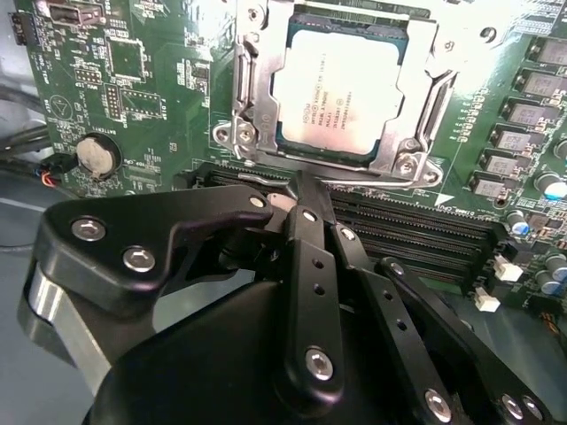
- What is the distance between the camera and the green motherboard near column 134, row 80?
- Approximately 158mm.
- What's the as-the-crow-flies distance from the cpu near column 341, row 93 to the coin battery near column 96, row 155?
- Approximately 126mm.
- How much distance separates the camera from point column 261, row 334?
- Approximately 74mm.
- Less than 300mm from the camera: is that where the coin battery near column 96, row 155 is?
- Yes.
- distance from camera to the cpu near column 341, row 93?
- Approximately 135mm.
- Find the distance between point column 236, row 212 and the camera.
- Approximately 102mm.
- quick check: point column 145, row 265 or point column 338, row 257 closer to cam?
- Point column 145, row 265.
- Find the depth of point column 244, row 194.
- Approximately 113mm.
